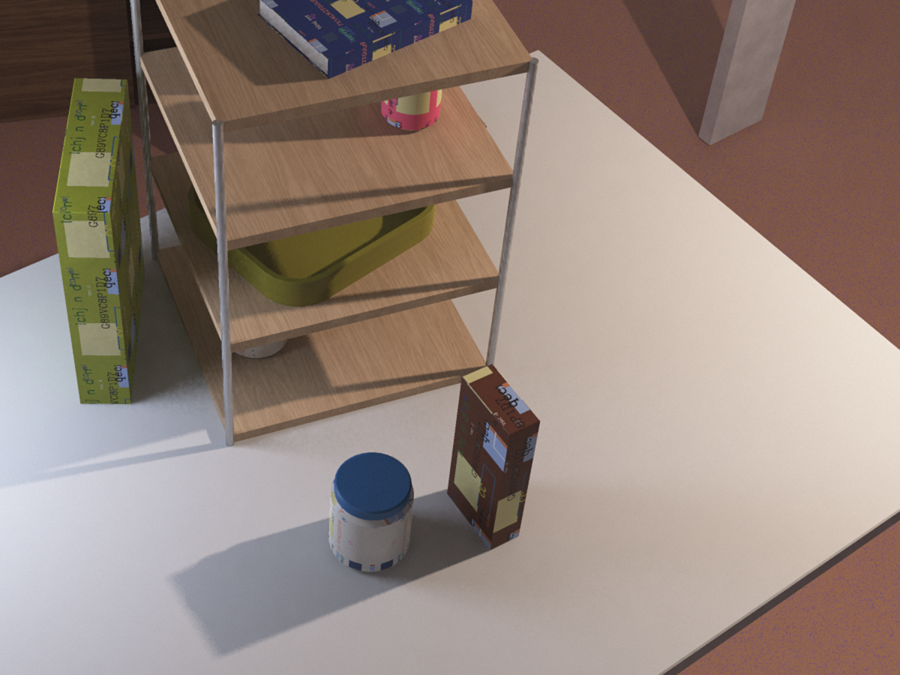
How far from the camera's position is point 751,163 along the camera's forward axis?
356.9cm

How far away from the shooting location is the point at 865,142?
3.65 m

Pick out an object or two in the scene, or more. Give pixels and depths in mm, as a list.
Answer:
- box (100, 240): 1622 mm

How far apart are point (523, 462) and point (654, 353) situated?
367mm

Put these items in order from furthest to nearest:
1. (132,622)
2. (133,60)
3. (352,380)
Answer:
(133,60), (352,380), (132,622)

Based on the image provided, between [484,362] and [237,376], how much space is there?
29.1cm

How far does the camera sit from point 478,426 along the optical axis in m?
1.63

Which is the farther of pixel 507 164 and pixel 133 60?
pixel 133 60

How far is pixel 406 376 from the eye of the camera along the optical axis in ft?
6.09

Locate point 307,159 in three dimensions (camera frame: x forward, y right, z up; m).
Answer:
(1.648, -0.148, 0.184)

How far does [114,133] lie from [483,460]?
51.8 cm

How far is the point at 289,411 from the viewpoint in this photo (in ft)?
5.93

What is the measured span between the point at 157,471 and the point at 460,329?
0.40m

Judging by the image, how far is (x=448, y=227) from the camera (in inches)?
71.43

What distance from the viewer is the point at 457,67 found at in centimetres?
152.7

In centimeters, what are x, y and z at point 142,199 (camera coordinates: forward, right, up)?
(333.8, -64.6, 28.9)

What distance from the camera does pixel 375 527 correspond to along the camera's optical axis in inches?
63.84

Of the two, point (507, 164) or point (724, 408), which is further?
point (724, 408)
